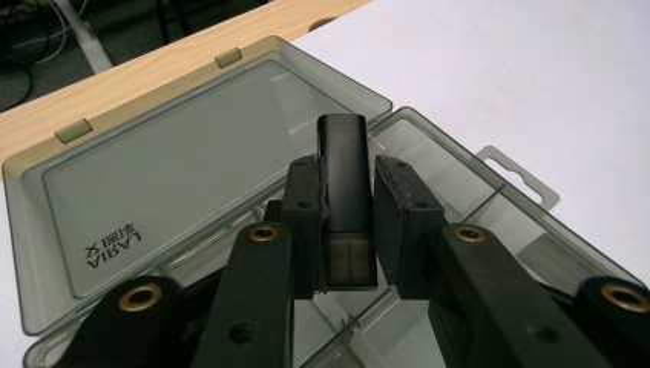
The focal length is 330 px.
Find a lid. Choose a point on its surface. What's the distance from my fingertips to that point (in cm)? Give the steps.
Where the fingertips would meet: at (353, 206), depth ≈ 11.4 cm
Lid: at (149, 172), depth ≈ 20.0 cm
Ahead = object depth − fingertip depth = 20.0 − 11.4 = 8.6 cm
Right of the fingertips ≈ -11.6 cm
Down from the fingertips ≈ -1.5 cm
Straight-line distance = √(ahead² + right² + down²) = √(8.6² + (-11.6)² + (-1.5)²) = 14.5 cm
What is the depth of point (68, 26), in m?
1.363
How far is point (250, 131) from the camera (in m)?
0.217
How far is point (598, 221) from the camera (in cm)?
18.7
